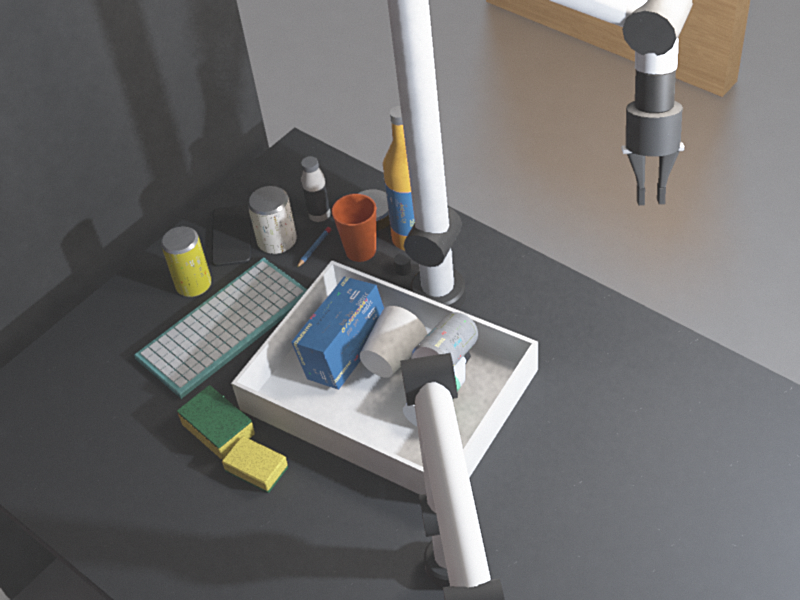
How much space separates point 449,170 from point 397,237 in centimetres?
121.7

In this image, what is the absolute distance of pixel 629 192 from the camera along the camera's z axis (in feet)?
10.70

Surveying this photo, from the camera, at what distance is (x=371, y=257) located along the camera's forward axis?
2206mm

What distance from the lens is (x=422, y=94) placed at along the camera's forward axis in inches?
68.92

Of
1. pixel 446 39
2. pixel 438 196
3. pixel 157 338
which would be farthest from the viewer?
pixel 446 39

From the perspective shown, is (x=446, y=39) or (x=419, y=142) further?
(x=446, y=39)

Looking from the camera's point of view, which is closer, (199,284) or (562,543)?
(562,543)

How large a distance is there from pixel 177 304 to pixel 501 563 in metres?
0.78

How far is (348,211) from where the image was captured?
2.18 m

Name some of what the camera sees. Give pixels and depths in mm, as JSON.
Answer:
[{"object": "sponge", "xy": [255, 464], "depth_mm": 1896}, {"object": "cup", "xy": [356, 225], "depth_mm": 2114}]

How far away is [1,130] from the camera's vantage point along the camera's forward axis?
2016 mm

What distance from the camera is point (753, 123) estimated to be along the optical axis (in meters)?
3.40

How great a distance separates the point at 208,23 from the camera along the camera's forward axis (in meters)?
2.29

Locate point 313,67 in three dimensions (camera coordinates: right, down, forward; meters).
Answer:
(-0.268, -0.720, 3.729)

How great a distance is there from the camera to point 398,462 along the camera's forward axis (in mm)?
1832

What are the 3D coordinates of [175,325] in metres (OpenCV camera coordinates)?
(-0.395, 0.045, 2.120)

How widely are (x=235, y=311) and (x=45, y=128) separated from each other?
456 mm

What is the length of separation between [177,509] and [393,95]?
1.99 metres
